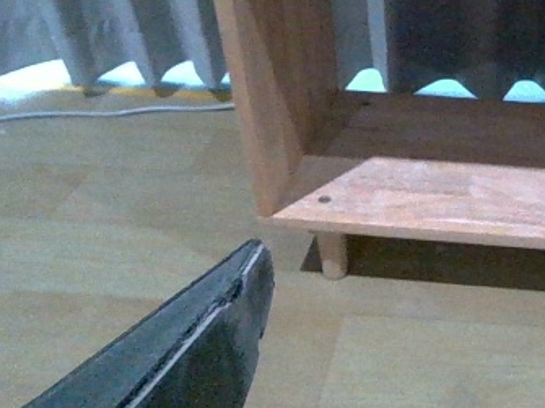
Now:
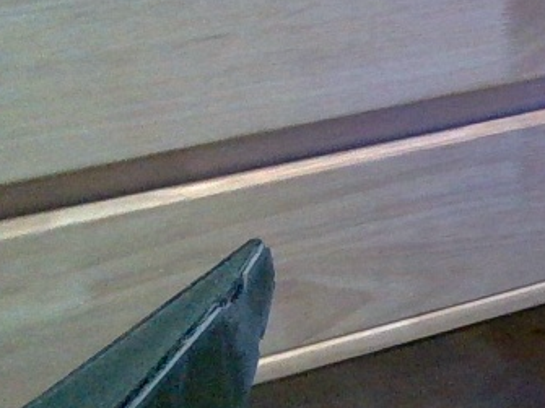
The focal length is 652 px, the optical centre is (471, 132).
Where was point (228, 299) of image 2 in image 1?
on the gripper
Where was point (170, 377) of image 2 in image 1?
on the gripper
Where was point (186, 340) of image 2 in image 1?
on the gripper
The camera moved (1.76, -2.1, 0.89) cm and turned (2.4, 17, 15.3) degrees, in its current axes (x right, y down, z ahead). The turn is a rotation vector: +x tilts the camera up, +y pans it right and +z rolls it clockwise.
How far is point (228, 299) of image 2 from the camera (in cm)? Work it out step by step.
In image 1: it moves with the camera, so can't triangulate
Estimated depth ≈ 8.5 cm
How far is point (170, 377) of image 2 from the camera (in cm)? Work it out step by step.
In image 1: it moves with the camera, so can't triangulate
Estimated depth ≈ 7.3 cm
